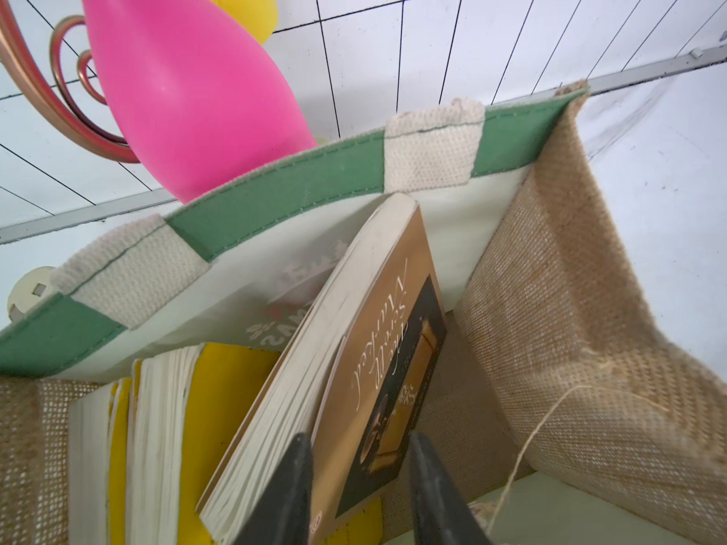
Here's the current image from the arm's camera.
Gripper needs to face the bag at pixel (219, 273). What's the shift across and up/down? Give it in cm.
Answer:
Left: 5.8 centimetres; up: 2.9 centimetres.
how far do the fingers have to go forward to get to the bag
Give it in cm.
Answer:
5.5 centimetres.
